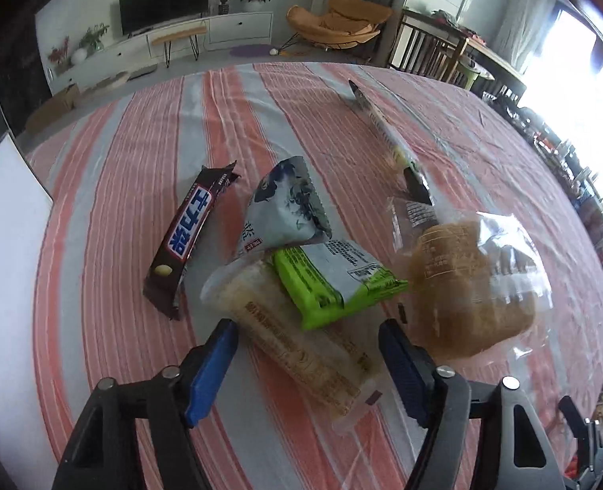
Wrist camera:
How far away from the viewer does the point at <313, 461> sit? (Unit: cm)
Answer: 9.0
Between the point at <110, 306> and the point at <395, 162>, which is at greater depth?
Answer: point at <395, 162>
Give the depth of the point at <103, 241> relative to the camera. (Unit: cm)
Answer: 13.8
is the camera less than 20 centimetres away from the point at <148, 364>
Yes or no?
Answer: yes
Which of the point at <443, 102> and the point at <263, 219> is at the front, depth-wise?
Answer: point at <263, 219>
